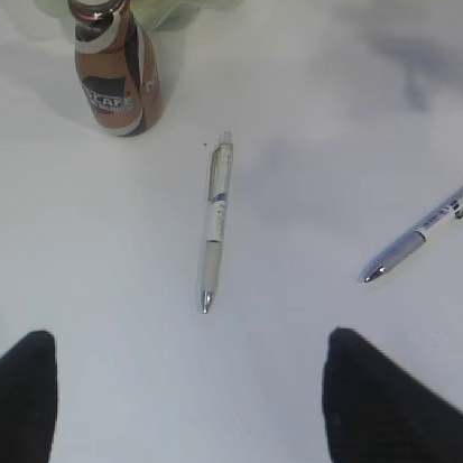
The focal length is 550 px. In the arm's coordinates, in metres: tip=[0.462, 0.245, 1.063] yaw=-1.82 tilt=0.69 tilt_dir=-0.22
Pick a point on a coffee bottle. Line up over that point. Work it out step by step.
Coffee bottle: pixel (116, 63)
Where the gripper would land: (195, 396)
Gap right in the picture ~ -0.052 m
Gap up in the picture ~ 0.209 m
Picture right, in the arm's axes = (cos(yaw), sin(yaw)) = (cos(-1.82), sin(-1.82)) = (-0.247, -0.969)
Picture up, in the arm's axes = (-sin(yaw), cos(yaw)) = (0.969, -0.247)
Move = gap right * picture right + gap up * picture up = -0.052 * (-0.247, -0.969) + 0.209 * (0.969, -0.247) = (0.215, -0.001) m
Target = tip + move = (0.462, 0.245) + (0.215, -0.001) = (0.677, 0.244) m
Length of the move = sqrt(0.215**2 + (-0.001)**2) = 0.215 m
Lined up before moving (within 0.02 m)? 0.215 >= 0.02, so no
